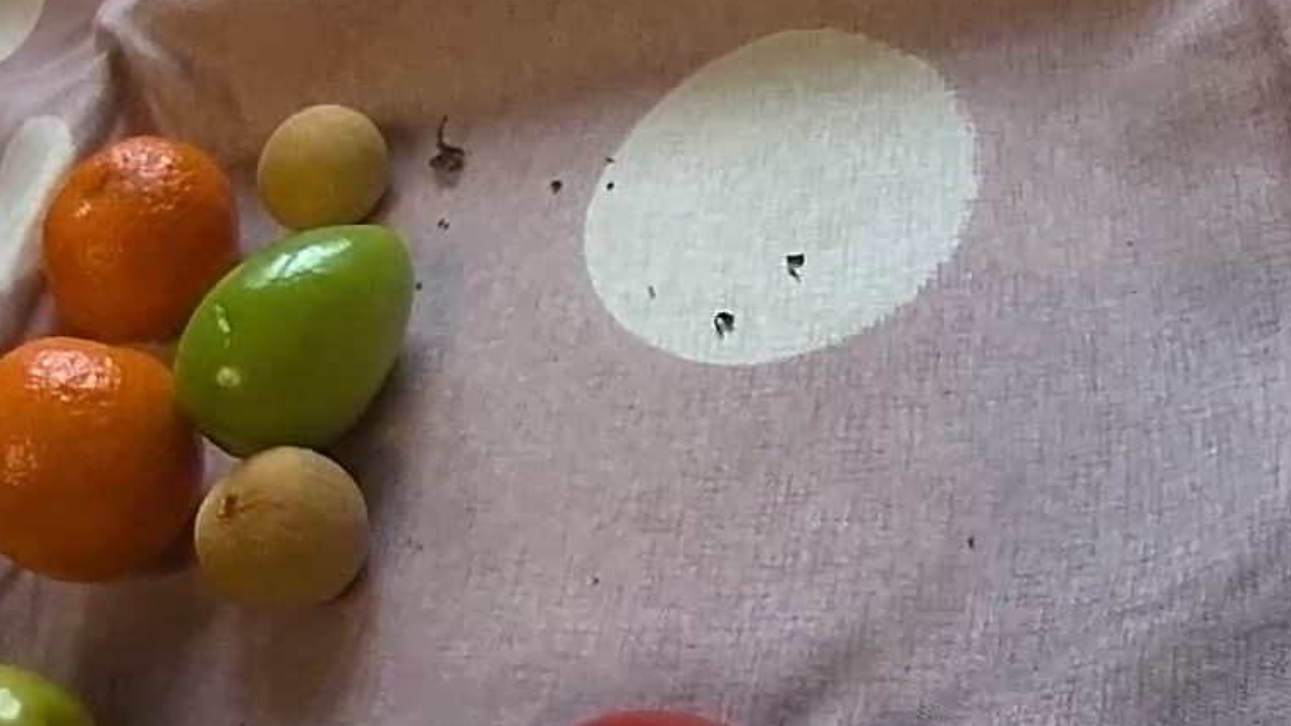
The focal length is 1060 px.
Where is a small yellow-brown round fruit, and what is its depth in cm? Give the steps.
Location: (284, 522)
Edges: (281, 448), (281, 608)
Apparent size = 608 - 448 = 160 px
True size ≈ 2.4 cm
Distance from the camera = focal length · true size / apparent size = 1060 · 2.4 / 160 = 15.9 cm
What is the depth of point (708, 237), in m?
0.171
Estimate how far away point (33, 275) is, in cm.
19.7
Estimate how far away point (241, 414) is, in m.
0.160
